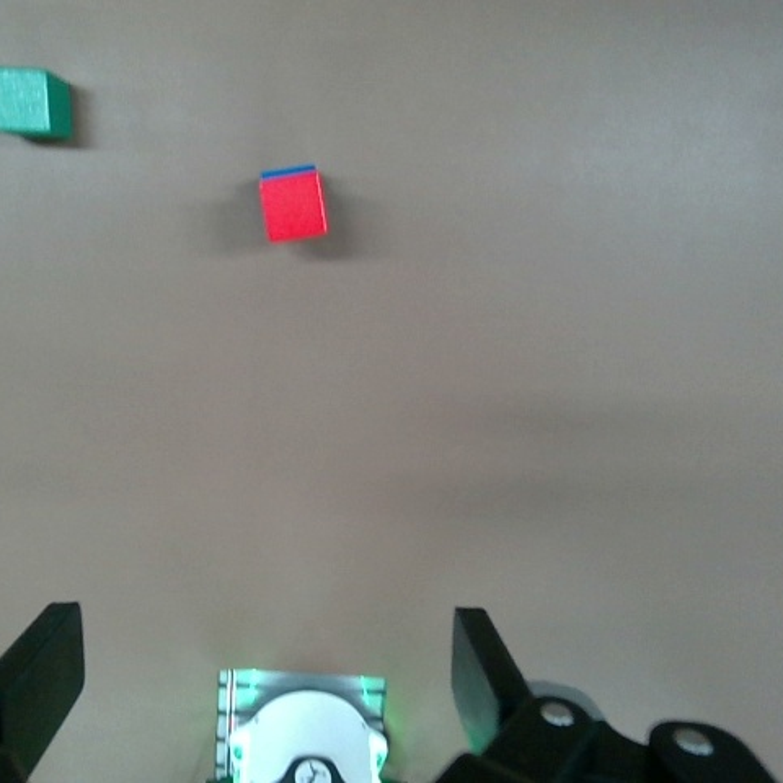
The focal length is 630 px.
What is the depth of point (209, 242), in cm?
60.3
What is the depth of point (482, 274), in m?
0.613
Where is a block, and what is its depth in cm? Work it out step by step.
Position in the image: (30, 97)
Endpoints: (31, 69), (31, 137)
Span in pixels = 137 − 69 = 68 px
Physical span ≈ 5.4 cm
Depth = focal length × physical span ÷ span in pixels = 630 × 5.4 ÷ 68 = 50.0 cm
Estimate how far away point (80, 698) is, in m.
0.733
